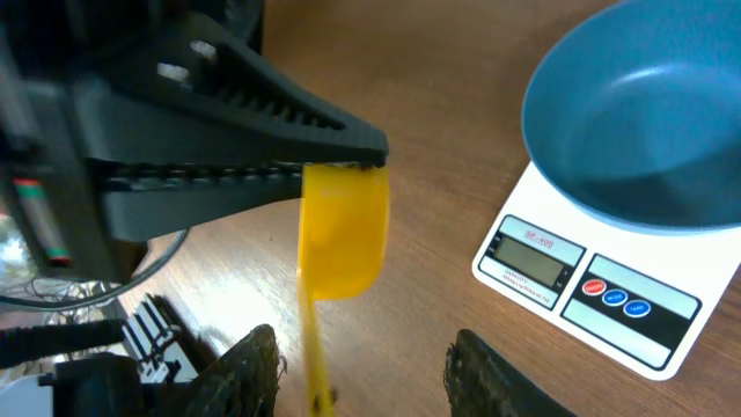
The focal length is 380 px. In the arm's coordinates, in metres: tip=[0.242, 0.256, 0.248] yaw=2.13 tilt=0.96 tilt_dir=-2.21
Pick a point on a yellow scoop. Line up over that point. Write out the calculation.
Yellow scoop: at (343, 227)
Going straight down, the gripper lands at: (517, 373)
Gap right in the image ≈ -0.010 m
Gap up in the image ≈ 0.036 m
Image right, in the arm's axes = (cos(yaw), sin(yaw)) = (cos(2.13), sin(2.13)) = (-0.531, 0.848)
Image up, in the arm's axes = (-sin(yaw), cos(yaw)) = (-0.848, -0.531)
Move = gap right · image right + gap up · image up = -0.010 · (-0.531, 0.848) + 0.036 · (-0.848, -0.531) = (-0.025, -0.028) m
New position = tip + move = (0.242, 0.256) + (-0.025, -0.028) = (0.217, 0.228) m
Length of the move = √((-0.025)² + (-0.028)²) = 0.038 m
Already lined up (within 0.02 m)? 0.038 ≥ 0.02, so no
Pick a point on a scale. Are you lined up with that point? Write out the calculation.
Scale: at (626, 283)
Going straight down, the gripper lands at: (517, 373)
Gap right in the image ≈ 0.087 m
Gap up in the image ≈ 0.059 m
Image right, in the arm's axes = (cos(yaw), sin(yaw)) = (cos(2.13), sin(2.13)) = (-0.531, 0.848)
Image up, in the arm's axes = (-sin(yaw), cos(yaw)) = (-0.848, -0.531)
Move = gap right · image right + gap up · image up = 0.087 · (-0.531, 0.848) + 0.059 · (-0.848, -0.531) = (-0.096, 0.042) m
New position = tip + move = (0.242, 0.256) + (-0.096, 0.042) = (0.146, 0.298) m
Length of the move = √((-0.096)² + 0.042²) = 0.105 m
Lined up (within 0.02 m)? 0.105 ≥ 0.02, so no
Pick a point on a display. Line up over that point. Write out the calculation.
Display: at (541, 268)
Going straight down, the gripper lands at: (517, 373)
Gap right in the image ≈ 0.033 m
Gap up in the image ≈ 0.077 m
Image right, in the arm's axes = (cos(yaw), sin(yaw)) = (cos(2.13), sin(2.13)) = (-0.531, 0.848)
Image up, in the arm's axes = (-sin(yaw), cos(yaw)) = (-0.848, -0.531)
Move = gap right · image right + gap up · image up = 0.033 · (-0.531, 0.848) + 0.077 · (-0.848, -0.531) = (-0.083, -0.013) m
New position = tip + move = (0.242, 0.256) + (-0.083, -0.013) = (0.159, 0.243) m
Length of the move = √((-0.083)² + (-0.013)²) = 0.084 m
Already lined up (within 0.02 m)? 0.084 ≥ 0.02, so no
